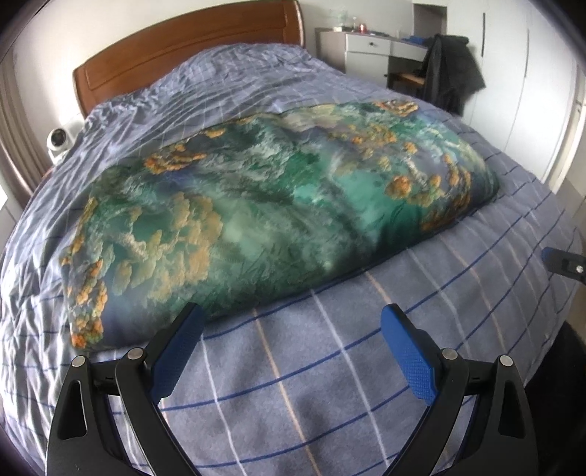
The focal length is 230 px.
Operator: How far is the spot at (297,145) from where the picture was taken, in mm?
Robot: 228
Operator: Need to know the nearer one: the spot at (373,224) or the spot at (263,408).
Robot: spot at (263,408)
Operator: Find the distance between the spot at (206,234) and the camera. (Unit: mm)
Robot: 153
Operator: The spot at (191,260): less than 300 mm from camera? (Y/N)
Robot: Y
